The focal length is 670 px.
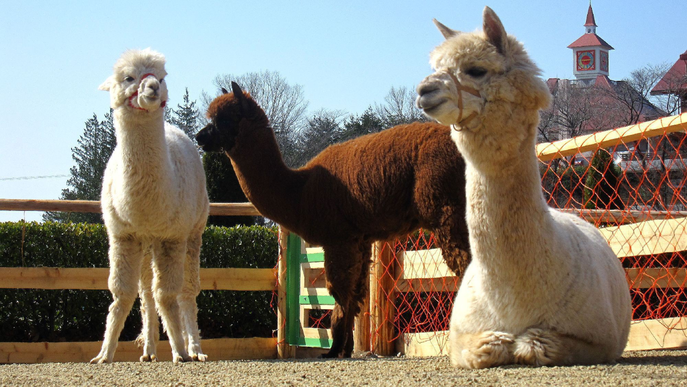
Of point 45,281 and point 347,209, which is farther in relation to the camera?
point 45,281

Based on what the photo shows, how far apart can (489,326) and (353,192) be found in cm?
236

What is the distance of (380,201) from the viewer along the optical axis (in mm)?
5305

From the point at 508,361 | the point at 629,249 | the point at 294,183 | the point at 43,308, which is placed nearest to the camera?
the point at 508,361

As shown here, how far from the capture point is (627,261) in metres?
7.39

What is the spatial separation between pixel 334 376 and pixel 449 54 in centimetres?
169

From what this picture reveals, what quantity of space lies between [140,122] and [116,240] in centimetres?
93

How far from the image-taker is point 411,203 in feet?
17.2

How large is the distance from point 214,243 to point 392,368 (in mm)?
6438

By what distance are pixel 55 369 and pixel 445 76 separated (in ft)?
10.6

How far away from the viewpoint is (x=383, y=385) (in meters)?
2.97

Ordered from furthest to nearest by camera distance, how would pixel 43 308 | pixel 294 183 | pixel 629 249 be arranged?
pixel 43 308
pixel 294 183
pixel 629 249

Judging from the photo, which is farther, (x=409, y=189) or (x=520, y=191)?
(x=409, y=189)

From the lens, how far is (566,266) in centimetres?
328

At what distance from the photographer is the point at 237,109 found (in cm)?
607

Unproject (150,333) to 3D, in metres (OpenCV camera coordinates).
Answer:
(-1.58, 1.15, 5.48)

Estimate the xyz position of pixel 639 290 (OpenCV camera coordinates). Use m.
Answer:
(2.85, 0.93, 6.43)

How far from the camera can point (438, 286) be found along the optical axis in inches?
244

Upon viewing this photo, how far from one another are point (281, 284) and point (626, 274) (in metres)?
3.78

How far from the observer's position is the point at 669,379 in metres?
2.71

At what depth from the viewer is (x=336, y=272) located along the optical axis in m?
5.44

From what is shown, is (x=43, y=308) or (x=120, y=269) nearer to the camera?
(x=120, y=269)

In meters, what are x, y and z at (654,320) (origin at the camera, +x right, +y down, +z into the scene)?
(2.24, 0.92, 4.81)
